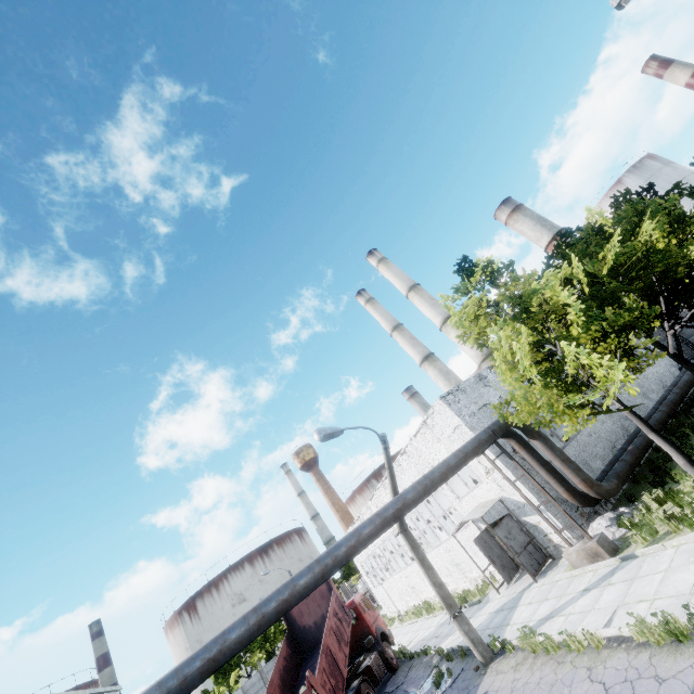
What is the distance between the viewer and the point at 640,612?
8.01 m

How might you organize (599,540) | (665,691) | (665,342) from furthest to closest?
(665,342) → (599,540) → (665,691)

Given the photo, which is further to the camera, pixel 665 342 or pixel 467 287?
pixel 665 342

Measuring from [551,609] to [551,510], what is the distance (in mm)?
3988

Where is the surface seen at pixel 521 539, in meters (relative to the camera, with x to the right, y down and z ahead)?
(7.70, 8.51, 15.34)

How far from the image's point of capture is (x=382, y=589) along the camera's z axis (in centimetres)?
3145

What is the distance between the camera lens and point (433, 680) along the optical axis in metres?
13.2

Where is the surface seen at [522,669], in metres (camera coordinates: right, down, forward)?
(4.83, 8.90, 9.57)

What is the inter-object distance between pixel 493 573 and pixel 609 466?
27.3 feet

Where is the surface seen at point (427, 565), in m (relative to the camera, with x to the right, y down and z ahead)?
(2.89, 7.82, 12.42)

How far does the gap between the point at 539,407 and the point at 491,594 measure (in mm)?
11429

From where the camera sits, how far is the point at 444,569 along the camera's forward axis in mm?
22016

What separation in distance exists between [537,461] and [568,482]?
51.2 inches

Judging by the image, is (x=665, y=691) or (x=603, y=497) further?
(x=603, y=497)

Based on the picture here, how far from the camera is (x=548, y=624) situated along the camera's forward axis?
1060 centimetres

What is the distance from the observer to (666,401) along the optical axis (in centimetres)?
1719

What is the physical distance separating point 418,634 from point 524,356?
1902cm

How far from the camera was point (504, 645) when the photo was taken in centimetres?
1127

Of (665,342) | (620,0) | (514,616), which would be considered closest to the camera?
(620,0)

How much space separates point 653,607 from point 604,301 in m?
8.36

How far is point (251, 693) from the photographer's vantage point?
50031 mm

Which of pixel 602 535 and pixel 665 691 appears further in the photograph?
pixel 602 535

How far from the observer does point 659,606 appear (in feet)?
25.2
